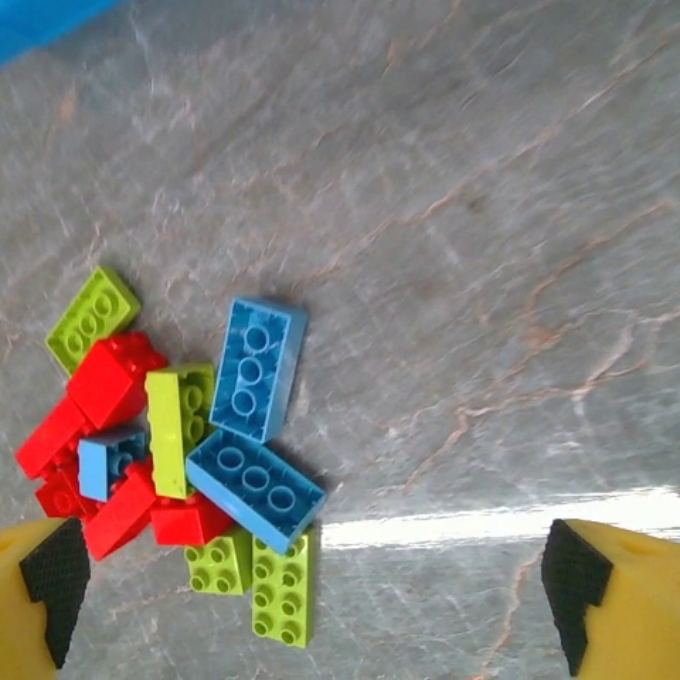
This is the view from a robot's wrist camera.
Q1. If a crop mistakenly cut the green brick at (102, 308) out of the photo, which half was kept, right or left?
A1. right

Q2. If this image were a map with north pointing down, which of the light-blue studded plastic brick at (272, 502) or the green brick at (102, 308) would lie further north?
A2. the light-blue studded plastic brick

Q3. Would a robot be mistaken if it reported that the green brick at (102, 308) appears right of the yellow-green brick at (282, 580) in the camera image?
A3. yes

Q4. Which of the yellow-green brick at (282, 580) or the green brick at (102, 308) sits with a smaller gap to the image's upper border?
A4. the green brick

